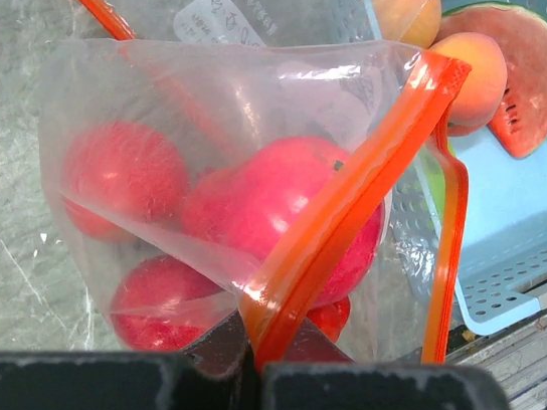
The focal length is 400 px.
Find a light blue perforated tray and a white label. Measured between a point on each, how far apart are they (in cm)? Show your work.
Light blue perforated tray: at (540, 209), depth ≈ 38.8 cm
White label: at (212, 20), depth ≈ 31.1 cm
Gap in the image plane ≈ 34.3 cm
Depth gap = 38.8 − 31.1 = 7.7 cm
Straight-line distance = √(gap in the image plane² + depth gap²) = √(34.3² + 7.7²) = 35.2 cm
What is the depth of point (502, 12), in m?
0.311
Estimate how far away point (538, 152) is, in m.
0.384
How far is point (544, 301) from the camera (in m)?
0.292
